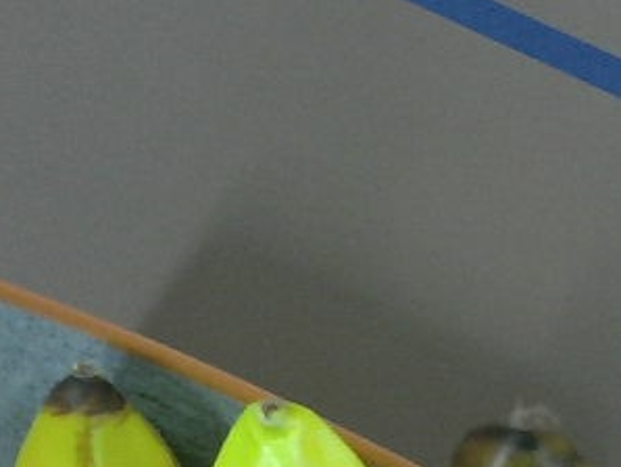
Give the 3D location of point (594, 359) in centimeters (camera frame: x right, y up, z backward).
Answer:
(7.6, -3.4, -25.2)

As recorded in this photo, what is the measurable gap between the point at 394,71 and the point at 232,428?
116mm

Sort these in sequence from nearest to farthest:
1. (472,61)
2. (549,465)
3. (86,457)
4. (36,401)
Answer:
(549,465), (86,457), (36,401), (472,61)

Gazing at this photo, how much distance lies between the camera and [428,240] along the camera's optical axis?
0.26 m

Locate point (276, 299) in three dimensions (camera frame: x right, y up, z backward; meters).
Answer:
(-0.009, -0.018, -0.264)

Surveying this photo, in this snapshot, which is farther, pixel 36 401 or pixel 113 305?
pixel 113 305

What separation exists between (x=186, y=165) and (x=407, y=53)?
0.221ft

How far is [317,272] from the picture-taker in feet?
0.86

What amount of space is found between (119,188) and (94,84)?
0.096 ft

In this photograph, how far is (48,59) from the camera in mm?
275

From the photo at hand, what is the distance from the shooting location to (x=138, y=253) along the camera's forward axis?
0.27 m

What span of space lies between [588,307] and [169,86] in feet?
0.42

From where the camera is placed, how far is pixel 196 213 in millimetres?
268

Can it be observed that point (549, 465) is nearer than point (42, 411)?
Yes

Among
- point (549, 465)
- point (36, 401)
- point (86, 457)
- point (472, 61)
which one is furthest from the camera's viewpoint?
point (472, 61)

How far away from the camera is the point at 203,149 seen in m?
0.27

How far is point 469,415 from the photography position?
0.838ft

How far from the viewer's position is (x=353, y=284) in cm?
26.2

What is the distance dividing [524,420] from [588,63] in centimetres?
9.8

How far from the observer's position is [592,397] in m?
0.25

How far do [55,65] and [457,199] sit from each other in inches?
4.53

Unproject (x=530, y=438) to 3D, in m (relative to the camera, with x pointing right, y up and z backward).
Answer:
(0.028, -0.026, -0.120)

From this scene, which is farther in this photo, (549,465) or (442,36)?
(442,36)
